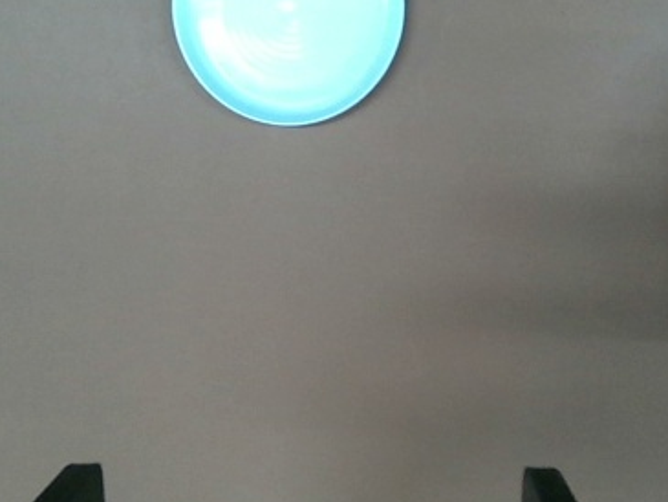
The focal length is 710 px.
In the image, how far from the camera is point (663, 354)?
620 millimetres

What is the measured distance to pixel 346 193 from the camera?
1.997 feet

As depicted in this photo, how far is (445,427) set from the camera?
646mm

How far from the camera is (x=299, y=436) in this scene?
0.657m

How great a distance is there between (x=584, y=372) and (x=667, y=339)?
0.254 feet

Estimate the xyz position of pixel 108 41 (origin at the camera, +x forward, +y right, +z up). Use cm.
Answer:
(59.5, -18.8, 17.6)

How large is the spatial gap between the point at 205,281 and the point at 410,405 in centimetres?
21.6

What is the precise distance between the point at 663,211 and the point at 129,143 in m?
0.461

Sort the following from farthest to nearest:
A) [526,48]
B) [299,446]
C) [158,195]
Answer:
[299,446] → [158,195] → [526,48]

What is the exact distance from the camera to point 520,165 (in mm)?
595

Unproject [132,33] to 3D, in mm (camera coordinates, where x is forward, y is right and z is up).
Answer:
(593, -168, 181)

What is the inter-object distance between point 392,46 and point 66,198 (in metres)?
0.310

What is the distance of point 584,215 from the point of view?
1.968 ft

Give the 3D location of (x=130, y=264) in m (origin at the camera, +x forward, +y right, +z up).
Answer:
(0.634, -0.179, -0.012)

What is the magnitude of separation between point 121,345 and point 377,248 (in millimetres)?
249

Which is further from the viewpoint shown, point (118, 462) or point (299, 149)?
point (118, 462)

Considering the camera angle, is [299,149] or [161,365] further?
[161,365]

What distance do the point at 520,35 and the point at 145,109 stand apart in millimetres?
320

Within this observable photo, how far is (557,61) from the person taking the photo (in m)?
0.576

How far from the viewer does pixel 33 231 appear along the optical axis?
2.076 feet

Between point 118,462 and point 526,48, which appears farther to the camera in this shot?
point 118,462

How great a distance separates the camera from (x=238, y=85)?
587mm

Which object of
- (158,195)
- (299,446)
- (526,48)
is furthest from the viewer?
(299,446)
